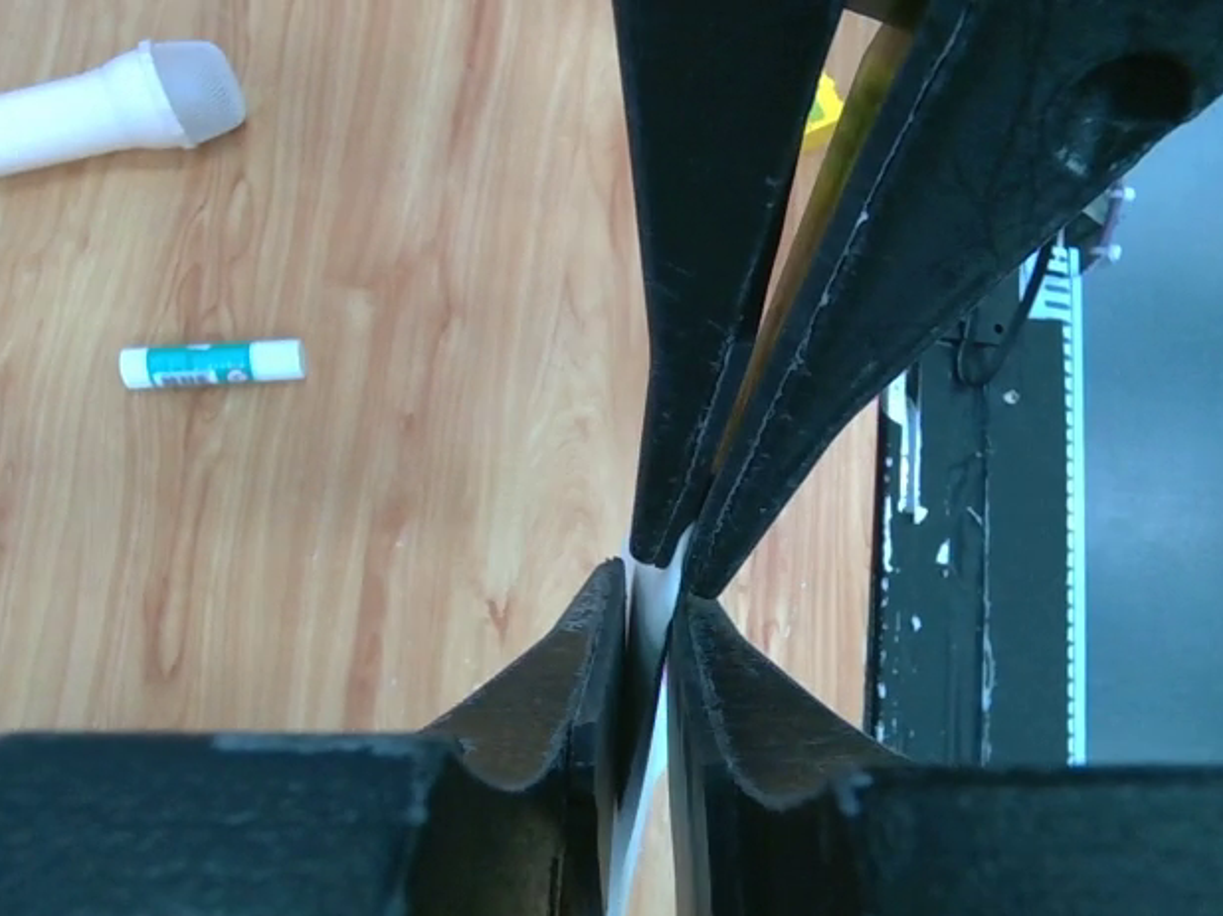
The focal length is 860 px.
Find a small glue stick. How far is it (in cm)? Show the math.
Location: (268, 361)
Edge pixels: (119, 369), (301, 359)
Size in the image = √((301 − 119)² + (369 − 359)²) = 182 px
True size ≈ 8.4 cm
Distance = focal length × true size / size in the image = 860 × 8.4 / 182 = 39.7 cm
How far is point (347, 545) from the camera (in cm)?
43.1
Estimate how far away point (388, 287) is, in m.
0.45
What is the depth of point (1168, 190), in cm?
56.2
